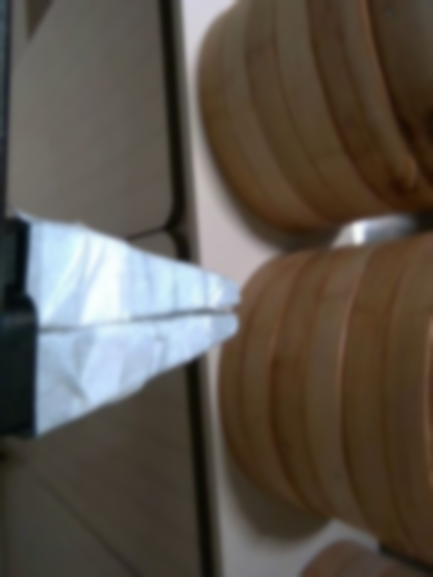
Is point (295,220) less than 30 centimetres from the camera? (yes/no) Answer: no
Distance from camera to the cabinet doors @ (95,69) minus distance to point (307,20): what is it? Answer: about 22.1 centimetres
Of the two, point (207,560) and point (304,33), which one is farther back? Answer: point (207,560)
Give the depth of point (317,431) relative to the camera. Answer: about 28.6 centimetres
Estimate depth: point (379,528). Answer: about 28.0 centimetres
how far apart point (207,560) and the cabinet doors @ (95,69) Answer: about 56.9 centimetres
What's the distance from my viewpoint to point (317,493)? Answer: about 31.0 centimetres
